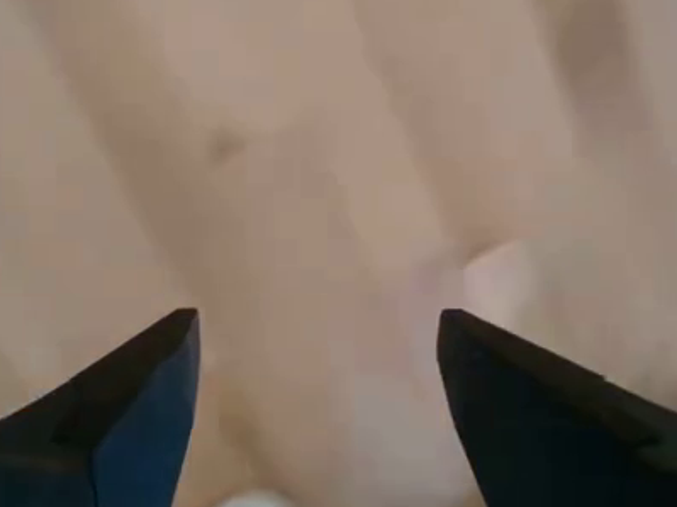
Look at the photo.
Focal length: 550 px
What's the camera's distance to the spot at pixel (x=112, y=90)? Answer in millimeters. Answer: 249 mm from the camera.
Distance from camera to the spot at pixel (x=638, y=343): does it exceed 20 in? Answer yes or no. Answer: No.
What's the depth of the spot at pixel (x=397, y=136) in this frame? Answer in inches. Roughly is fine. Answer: About 11 in.
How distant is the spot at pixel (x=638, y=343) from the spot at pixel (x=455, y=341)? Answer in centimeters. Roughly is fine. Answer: Around 31 cm.
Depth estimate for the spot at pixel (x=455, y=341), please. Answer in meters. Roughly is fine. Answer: 0.11 m, roughly.
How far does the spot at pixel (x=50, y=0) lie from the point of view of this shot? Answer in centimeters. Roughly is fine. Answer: Roughly 23 cm.
